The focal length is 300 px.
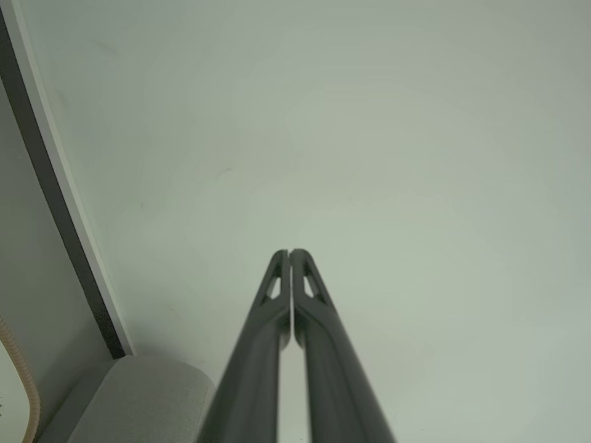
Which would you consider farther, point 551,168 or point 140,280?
point 140,280

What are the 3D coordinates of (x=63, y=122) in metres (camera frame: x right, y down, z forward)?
(-0.425, -0.182, 0.526)

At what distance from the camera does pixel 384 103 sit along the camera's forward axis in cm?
51.7

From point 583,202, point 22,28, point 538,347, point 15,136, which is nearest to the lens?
point 22,28

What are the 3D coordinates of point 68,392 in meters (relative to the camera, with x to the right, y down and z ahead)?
(-0.530, 0.399, 0.642)

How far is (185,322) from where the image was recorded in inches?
29.74

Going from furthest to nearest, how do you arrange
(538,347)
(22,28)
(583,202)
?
(538,347) > (583,202) > (22,28)

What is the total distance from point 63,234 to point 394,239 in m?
0.719

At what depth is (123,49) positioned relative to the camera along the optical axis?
475 mm

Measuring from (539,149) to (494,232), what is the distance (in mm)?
176

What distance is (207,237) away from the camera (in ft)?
2.089

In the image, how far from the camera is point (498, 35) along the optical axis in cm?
47.1

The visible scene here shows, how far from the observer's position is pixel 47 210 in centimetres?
59.5

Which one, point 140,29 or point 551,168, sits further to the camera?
point 551,168

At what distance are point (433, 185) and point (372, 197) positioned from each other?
11.6 cm

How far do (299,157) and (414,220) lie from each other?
0.882 feet

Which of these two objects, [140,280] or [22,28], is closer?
[22,28]

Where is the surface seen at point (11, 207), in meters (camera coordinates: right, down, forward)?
(-0.519, -0.028, 0.511)

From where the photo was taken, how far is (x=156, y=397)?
588mm

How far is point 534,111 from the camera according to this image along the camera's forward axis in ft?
1.705

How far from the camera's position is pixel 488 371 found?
81.6 cm

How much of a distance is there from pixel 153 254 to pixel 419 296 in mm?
622
